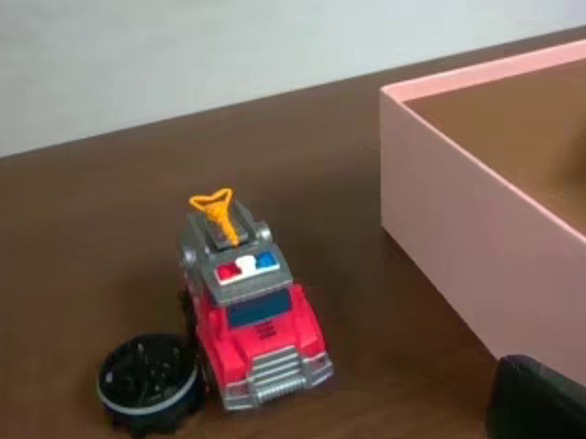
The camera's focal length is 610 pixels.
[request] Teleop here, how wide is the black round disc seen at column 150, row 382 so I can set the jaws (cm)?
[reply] Approximately 5.1 cm
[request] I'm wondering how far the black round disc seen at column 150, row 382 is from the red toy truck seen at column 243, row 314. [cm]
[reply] Approximately 6.2 cm
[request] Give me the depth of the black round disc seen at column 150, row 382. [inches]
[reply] Approximately 11.9 in
